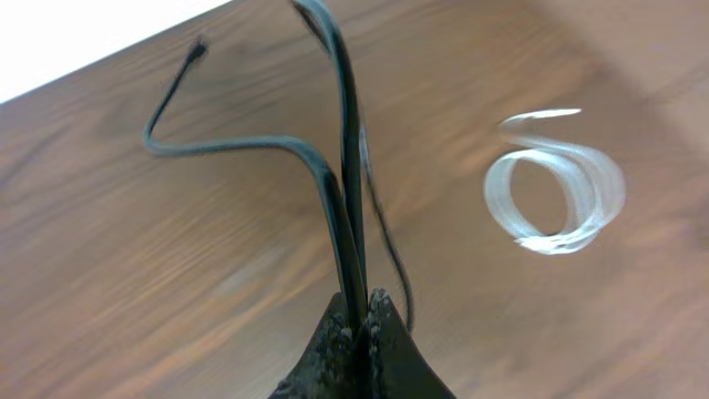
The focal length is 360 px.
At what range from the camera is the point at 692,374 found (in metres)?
0.346

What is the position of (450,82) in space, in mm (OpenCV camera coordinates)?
(121, -141, 440)

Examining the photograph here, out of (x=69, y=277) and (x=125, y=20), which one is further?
(x=125, y=20)

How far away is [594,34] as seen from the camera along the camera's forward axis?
1.523 feet

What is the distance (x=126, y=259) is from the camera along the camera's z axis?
34.4 cm

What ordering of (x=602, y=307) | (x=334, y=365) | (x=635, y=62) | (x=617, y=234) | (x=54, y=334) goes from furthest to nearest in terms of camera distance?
(x=635, y=62)
(x=617, y=234)
(x=602, y=307)
(x=54, y=334)
(x=334, y=365)

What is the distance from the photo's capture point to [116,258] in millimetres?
344

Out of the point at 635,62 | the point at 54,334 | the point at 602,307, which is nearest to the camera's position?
the point at 54,334

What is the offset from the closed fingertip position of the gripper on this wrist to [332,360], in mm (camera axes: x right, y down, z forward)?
(-3, -6, -32)

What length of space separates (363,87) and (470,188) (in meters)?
0.172

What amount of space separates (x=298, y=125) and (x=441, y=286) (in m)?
0.231

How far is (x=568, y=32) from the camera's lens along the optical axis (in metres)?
0.481

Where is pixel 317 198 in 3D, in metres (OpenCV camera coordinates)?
(-0.036, 0.001, 0.378)

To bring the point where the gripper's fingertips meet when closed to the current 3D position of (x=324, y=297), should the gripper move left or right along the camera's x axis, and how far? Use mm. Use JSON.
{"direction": "left", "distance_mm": 26}

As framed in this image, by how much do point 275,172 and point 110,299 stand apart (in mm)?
195

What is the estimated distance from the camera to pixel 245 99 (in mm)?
412

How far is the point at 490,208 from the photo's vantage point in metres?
0.388

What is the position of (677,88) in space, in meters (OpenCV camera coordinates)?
(0.383, -0.129, 0.418)

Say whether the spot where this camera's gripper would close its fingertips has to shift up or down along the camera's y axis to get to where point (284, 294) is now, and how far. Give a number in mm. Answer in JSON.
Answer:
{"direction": "down", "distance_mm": 57}

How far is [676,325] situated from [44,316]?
1.993 feet

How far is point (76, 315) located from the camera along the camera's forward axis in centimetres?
32.5

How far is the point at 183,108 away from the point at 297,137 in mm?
134

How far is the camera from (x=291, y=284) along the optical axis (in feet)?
1.140

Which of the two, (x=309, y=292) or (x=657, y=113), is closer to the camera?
(x=309, y=292)

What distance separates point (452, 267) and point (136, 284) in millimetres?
307

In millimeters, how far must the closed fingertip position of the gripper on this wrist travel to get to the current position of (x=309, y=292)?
261

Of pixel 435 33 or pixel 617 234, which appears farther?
pixel 435 33
